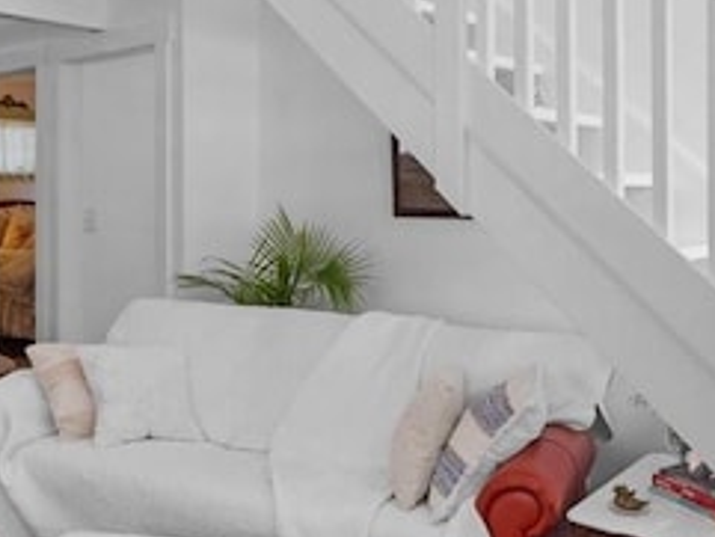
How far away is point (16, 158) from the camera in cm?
714

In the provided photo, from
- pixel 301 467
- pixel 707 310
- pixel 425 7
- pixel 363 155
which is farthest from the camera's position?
pixel 363 155

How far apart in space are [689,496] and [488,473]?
525mm

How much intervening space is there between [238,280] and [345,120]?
2.83 feet

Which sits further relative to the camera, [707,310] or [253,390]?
[253,390]

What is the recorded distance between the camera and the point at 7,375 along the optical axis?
3346mm

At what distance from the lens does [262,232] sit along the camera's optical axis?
4.37 metres

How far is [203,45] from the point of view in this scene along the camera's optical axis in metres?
4.23

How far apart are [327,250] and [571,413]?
1.54 m

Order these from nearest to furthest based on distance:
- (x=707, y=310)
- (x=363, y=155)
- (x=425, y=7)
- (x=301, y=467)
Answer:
(x=707, y=310) → (x=425, y=7) → (x=301, y=467) → (x=363, y=155)

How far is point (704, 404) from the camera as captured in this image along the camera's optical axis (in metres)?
1.79

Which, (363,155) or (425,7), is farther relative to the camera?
(363,155)

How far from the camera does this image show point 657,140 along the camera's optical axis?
1847 millimetres

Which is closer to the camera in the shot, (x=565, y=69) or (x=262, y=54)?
(x=565, y=69)

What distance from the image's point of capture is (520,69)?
6.73 feet

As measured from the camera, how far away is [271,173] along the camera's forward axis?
4.37 metres

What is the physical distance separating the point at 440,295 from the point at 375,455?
934 mm

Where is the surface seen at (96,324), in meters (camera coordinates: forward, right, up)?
(4.90, -1.39, -0.28)

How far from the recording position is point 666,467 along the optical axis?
2.58 metres

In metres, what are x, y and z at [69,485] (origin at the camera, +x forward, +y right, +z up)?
(3.03, -0.93, -0.69)

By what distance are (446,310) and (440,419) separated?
3.46ft

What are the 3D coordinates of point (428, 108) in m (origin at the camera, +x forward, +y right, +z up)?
(2.29, 0.18, 0.41)

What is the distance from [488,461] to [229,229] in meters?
2.20
